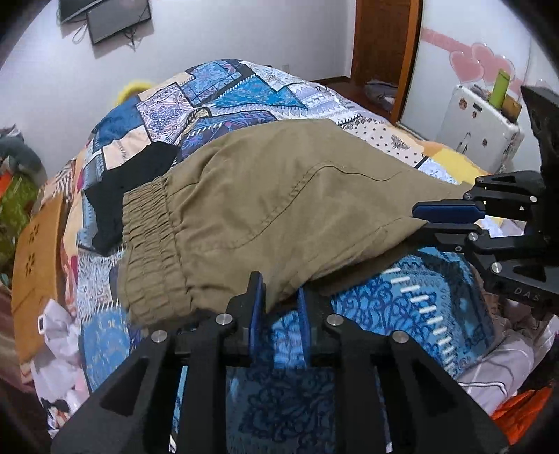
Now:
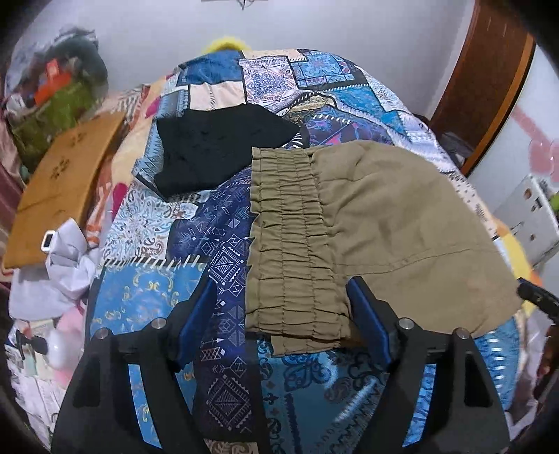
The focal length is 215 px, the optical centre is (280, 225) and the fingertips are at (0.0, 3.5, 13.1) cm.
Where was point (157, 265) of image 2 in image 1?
[109, 307]
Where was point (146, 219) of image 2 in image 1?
[97, 276]
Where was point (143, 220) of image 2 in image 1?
[95, 278]
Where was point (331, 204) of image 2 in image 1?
[174, 211]
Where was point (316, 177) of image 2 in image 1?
[166, 195]
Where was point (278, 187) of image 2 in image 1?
[141, 217]
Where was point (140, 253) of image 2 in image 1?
[97, 303]
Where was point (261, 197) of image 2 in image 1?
[130, 229]
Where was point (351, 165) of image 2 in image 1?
[196, 169]
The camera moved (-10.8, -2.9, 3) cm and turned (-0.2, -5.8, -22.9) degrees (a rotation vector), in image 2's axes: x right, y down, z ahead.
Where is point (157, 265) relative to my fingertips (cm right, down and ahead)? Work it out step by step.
Match in image 1: (109, 307)
Lens distortion: too large to triangulate
Depth: about 21.2 cm
Right of the camera: about -14.0 cm
Down from the camera: about 4.6 cm
Offset = (right, down, depth) - fingertips = (-14.0, 4.6, 21.2) - (0.0, 3.5, 13.1) = (-14.0, 1.1, 8.1) cm
If I closed now, would that point be between the fingertips? no
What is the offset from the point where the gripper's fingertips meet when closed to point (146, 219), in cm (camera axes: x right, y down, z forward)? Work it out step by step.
Match in image 1: (97, 276)
Lens distortion: too large to triangulate
Depth: about 25.7 cm
Right of the camera: about -18.6 cm
Down from the camera: about -0.8 cm
Offset = (right, down, depth) - fingertips = (-18.6, -0.8, 25.7) - (0.0, 3.5, 13.1) = (-18.6, -4.3, 12.6) cm
If I closed now, would that point be between the fingertips? no
